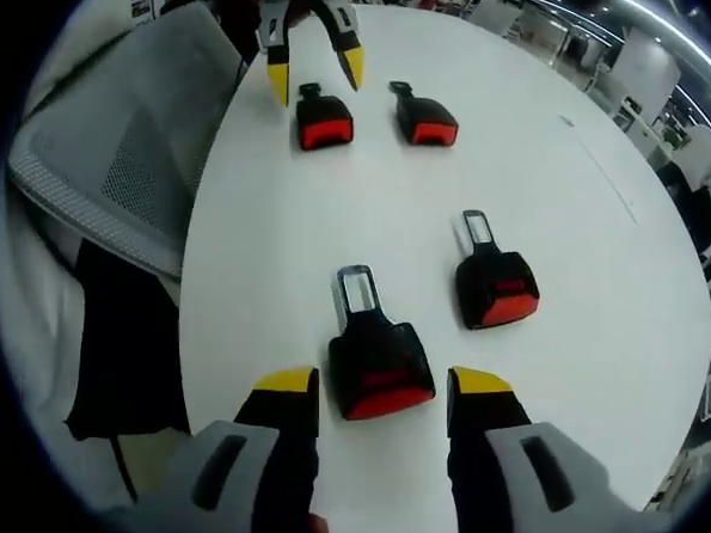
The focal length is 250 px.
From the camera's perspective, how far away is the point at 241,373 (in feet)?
0.439

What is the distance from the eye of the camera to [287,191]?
0.198 meters

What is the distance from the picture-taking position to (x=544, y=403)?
4.97 inches

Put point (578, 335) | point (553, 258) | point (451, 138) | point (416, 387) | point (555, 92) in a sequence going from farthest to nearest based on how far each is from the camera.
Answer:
point (555, 92)
point (451, 138)
point (553, 258)
point (578, 335)
point (416, 387)

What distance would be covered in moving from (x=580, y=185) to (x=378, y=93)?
1.060 feet

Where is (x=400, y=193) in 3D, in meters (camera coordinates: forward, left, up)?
(0.203, -0.037, 0.061)

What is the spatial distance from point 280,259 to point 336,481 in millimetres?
147

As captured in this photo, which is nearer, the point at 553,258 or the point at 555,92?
the point at 553,258

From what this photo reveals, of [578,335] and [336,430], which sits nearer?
[336,430]

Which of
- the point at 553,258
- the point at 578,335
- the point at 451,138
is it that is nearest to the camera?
the point at 578,335

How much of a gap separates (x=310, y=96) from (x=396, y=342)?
0.305m

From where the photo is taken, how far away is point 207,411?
12.0 centimetres

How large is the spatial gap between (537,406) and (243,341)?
0.206 meters

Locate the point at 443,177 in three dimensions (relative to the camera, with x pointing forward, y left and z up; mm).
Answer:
(216, -81, 83)

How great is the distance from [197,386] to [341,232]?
0.147 m

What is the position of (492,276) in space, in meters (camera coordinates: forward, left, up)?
(0.142, -0.086, -0.006)

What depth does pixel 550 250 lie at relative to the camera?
188 millimetres

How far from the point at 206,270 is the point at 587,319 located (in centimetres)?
32.4

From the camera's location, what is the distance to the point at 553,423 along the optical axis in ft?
0.387

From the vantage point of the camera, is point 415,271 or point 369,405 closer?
point 369,405

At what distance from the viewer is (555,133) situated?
0.311 meters

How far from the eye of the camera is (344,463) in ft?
0.372

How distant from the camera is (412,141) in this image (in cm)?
22.3
